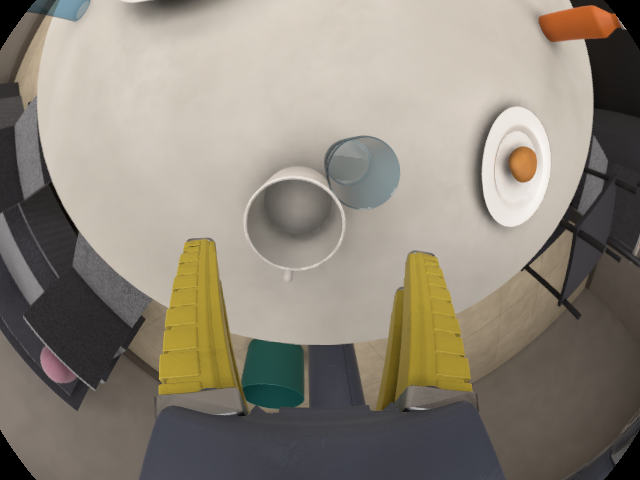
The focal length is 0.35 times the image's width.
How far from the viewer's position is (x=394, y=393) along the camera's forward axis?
7.8 centimetres

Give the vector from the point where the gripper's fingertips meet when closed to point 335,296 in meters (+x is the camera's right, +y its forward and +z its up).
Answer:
(0.032, 0.226, -0.074)

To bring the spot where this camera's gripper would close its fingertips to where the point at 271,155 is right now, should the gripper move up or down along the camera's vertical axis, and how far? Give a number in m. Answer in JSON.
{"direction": "up", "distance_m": 0.129}

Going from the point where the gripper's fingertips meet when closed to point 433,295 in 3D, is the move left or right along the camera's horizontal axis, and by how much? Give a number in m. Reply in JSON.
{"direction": "right", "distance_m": 0.059}

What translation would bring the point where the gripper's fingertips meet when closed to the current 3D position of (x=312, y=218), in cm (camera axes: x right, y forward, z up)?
(-0.5, 15.6, 5.1)

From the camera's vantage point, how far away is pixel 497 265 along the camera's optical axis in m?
0.371

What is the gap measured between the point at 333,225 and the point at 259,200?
0.303ft

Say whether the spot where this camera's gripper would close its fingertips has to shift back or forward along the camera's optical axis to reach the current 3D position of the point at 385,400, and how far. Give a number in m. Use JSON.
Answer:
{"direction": "back", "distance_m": 0.070}

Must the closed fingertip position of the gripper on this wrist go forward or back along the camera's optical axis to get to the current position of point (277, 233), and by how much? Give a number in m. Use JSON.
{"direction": "forward", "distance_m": 0.145}

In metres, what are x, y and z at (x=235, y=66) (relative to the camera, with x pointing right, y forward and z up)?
(-0.107, 0.209, 0.219)

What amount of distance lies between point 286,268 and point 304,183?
0.370 feet

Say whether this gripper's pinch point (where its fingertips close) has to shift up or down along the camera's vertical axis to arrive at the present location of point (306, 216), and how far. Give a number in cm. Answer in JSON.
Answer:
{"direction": "up", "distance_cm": 5.3}

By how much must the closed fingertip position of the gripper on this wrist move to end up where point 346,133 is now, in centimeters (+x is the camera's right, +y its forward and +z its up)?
(3.9, 11.4, 15.6)

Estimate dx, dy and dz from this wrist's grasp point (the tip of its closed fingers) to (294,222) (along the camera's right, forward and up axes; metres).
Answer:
(-0.029, 0.157, 0.045)

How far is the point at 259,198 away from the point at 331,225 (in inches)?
3.60

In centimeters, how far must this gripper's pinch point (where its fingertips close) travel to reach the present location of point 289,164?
17.7

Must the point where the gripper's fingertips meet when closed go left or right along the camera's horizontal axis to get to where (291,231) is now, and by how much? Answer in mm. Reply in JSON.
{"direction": "left", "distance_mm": 34}

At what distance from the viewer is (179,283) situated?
84mm

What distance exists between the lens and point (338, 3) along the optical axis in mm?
173

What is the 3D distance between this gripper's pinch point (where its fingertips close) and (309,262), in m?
0.097
